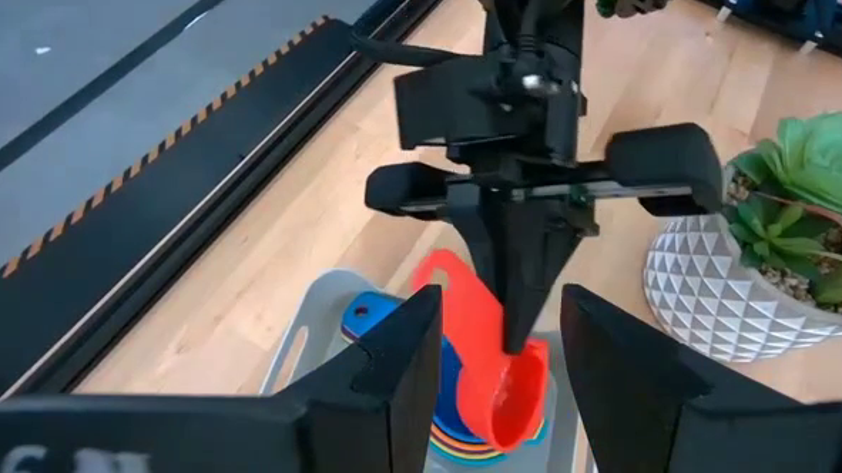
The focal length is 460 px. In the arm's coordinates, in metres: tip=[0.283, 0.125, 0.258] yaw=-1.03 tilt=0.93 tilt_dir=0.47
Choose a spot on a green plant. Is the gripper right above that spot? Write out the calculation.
Green plant: pixel (821, 154)
Where the gripper would land: (444, 431)
Gap right in the image ≈ 0.226 m
Gap up in the image ≈ 0.144 m
Image right, in the arm's axes = (cos(yaw), sin(yaw)) = (cos(-1.03), sin(-1.03)) = (0.515, -0.857)
Image up, in the arm's axes = (-sin(yaw), cos(yaw)) = (0.857, 0.515)
Move = gap right × image right + gap up × image up = 0.226 × (0.515, -0.857) + 0.144 × (0.857, 0.515) = (0.240, -0.120) m
Target = tip + move = (0.283, 0.125) + (0.240, -0.120) = (0.523, 0.005) m
Length of the move = √(0.240² + (-0.120)²) = 0.268 m
Lined up (within 0.02 m)? 0.268 ≥ 0.02, so no
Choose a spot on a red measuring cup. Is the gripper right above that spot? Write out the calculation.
Red measuring cup: pixel (512, 420)
Where the gripper would land: (444, 431)
Gap right in the image ≈ 0.037 m
Gap up in the image ≈ 0.003 m
Image right, in the arm's axes = (cos(yaw), sin(yaw)) = (cos(-1.03), sin(-1.03)) = (0.515, -0.857)
Image up, in the arm's axes = (-sin(yaw), cos(yaw)) = (0.857, 0.515)
Move = gap right × image right + gap up × image up = 0.037 × (0.515, -0.857) + 0.003 × (0.857, 0.515) = (0.022, -0.030) m
Target = tip + move = (0.283, 0.125) + (0.022, -0.030) = (0.305, 0.095) m
Length of the move = √(0.022² + (-0.030)²) = 0.037 m
Lined up (within 0.02 m)? 0.037 ≥ 0.02, so no
